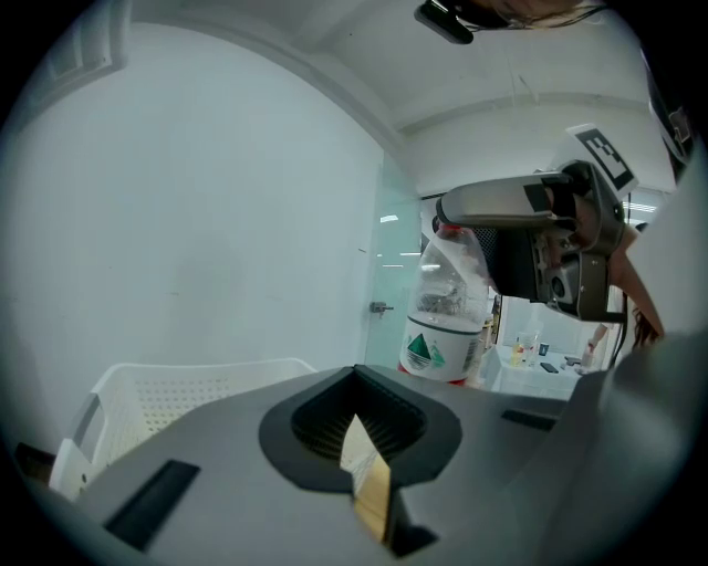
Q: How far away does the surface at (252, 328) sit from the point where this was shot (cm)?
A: 70.5 centimeters
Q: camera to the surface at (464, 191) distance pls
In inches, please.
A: 3.8 inches
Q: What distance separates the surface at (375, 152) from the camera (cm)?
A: 130.5 centimeters
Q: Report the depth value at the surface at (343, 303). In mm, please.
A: 1135 millimeters
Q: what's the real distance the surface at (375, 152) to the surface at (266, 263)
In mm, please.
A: 1400 millimeters
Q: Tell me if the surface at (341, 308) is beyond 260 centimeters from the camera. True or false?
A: false
